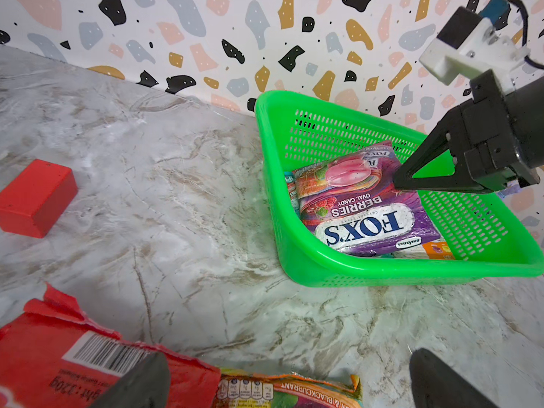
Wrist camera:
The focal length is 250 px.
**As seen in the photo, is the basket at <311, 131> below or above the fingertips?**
Above

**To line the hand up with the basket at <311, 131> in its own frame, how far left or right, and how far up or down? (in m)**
0.033 m right, 0.033 m up

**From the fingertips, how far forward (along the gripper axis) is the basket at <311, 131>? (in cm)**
31.8 cm

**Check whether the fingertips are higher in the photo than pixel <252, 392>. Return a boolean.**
True

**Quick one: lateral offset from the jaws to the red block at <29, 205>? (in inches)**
7.9 in left

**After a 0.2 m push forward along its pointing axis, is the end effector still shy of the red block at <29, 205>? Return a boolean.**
False

